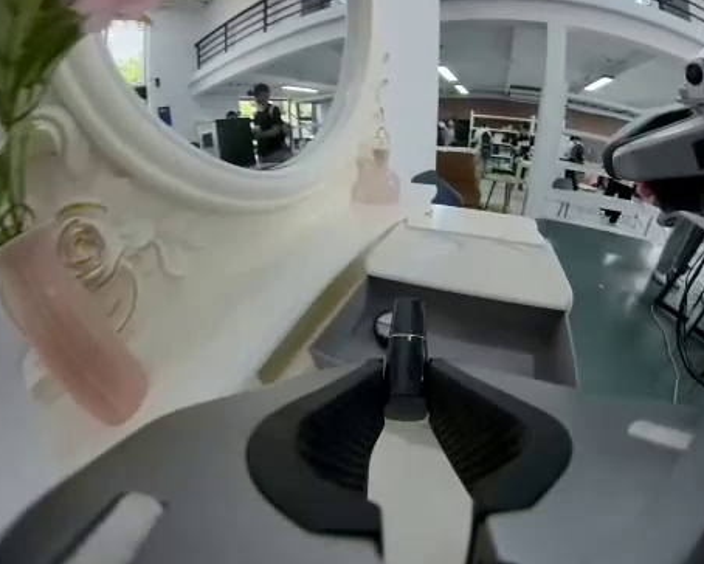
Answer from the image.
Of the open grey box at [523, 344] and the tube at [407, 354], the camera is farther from the open grey box.
